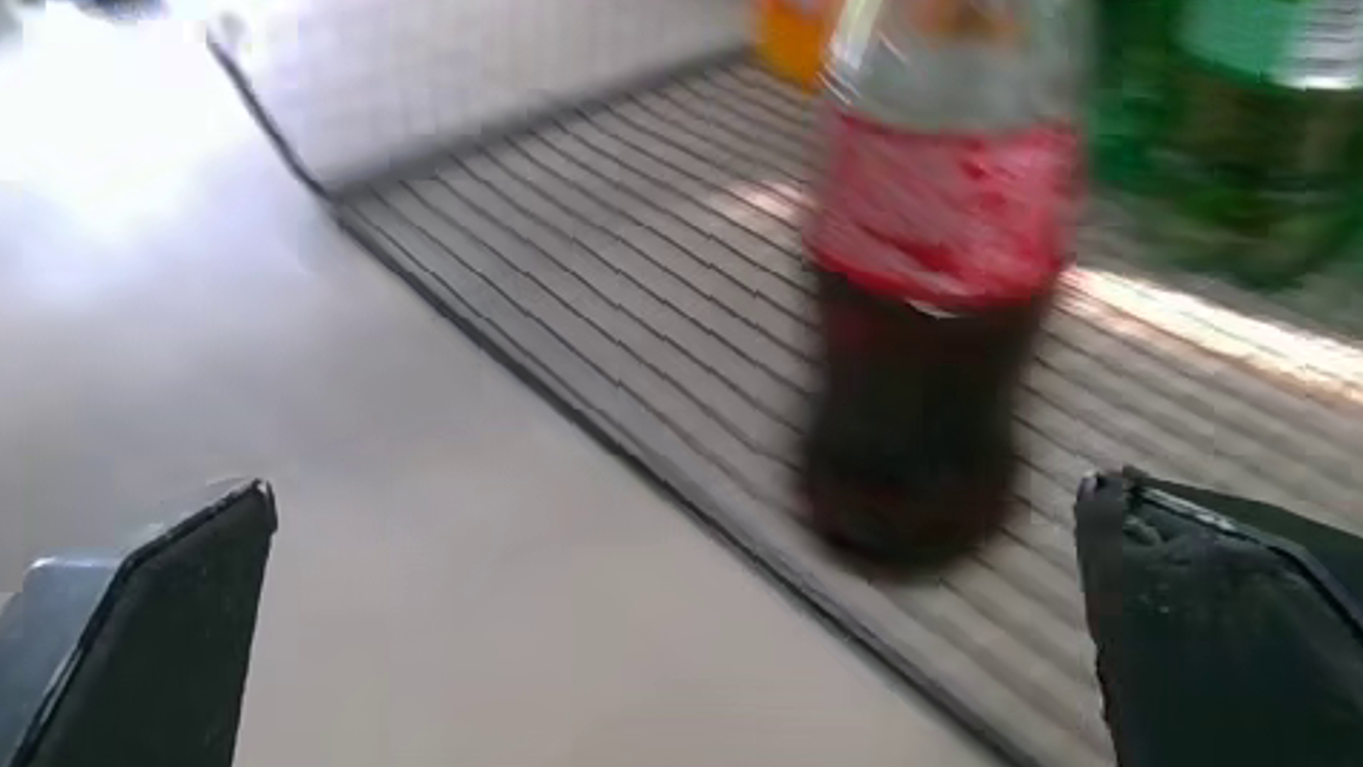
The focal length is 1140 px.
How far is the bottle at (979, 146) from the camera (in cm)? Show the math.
True size ~ 4.7 cm
Edge pixels: (824, 131), (1078, 156)
Apparent size = sqrt((1078 - 824)**2 + (156 - 131)**2) = 255 px
Distance = focal length * true size / apparent size = 1140 * 4.7 / 255 = 21.0 cm
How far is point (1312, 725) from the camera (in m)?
0.068
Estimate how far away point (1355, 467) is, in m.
0.276
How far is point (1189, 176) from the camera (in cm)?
34.3
